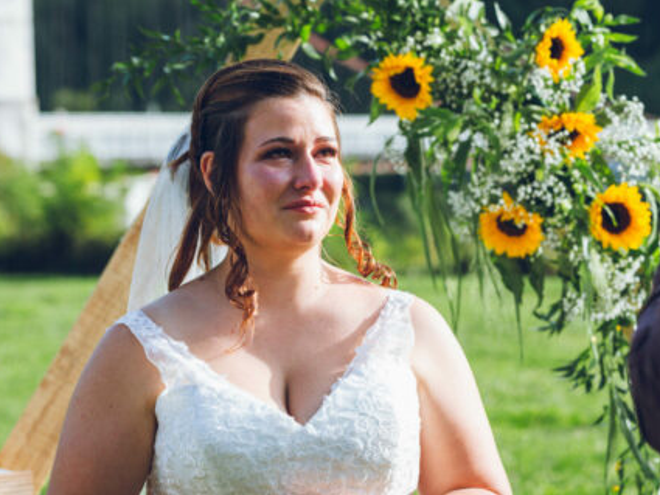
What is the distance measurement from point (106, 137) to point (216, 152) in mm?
27177

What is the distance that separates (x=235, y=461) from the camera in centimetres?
200

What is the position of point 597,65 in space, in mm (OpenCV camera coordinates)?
(582, -396, 2705)

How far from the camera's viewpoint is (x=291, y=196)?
215 centimetres

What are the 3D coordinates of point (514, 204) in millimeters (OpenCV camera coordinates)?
(400, -94, 2705)

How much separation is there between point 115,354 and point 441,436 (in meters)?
0.57

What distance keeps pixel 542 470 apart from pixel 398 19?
3.69 metres

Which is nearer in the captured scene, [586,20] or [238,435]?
[238,435]

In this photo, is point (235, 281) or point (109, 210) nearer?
point (235, 281)

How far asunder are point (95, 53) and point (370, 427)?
4121 cm

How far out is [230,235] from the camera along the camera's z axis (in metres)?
2.23

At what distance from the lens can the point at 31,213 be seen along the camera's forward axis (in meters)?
20.1

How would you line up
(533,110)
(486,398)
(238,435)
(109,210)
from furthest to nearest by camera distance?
(109,210), (486,398), (533,110), (238,435)

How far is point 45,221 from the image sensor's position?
2005cm

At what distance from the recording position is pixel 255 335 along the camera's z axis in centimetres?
214

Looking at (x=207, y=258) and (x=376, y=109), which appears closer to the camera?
(x=207, y=258)

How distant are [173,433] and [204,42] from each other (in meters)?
1.13

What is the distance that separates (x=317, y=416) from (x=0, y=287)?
15.3 meters

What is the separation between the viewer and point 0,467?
9.20 feet

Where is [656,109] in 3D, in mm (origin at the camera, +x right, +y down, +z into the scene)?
(9009, -3817, 34226)

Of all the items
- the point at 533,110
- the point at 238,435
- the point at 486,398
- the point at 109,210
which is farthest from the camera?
the point at 109,210

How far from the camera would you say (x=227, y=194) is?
7.25ft

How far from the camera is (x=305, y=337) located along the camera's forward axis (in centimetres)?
215
